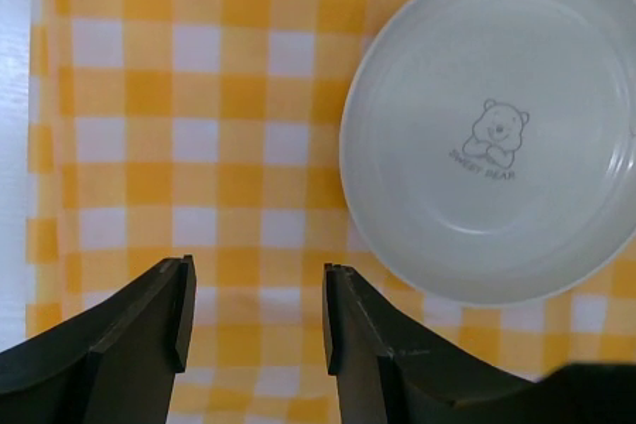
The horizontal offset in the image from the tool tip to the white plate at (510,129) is one hundred forty-four millimetres to the right.
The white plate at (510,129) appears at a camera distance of three hundred twenty-nine millimetres.
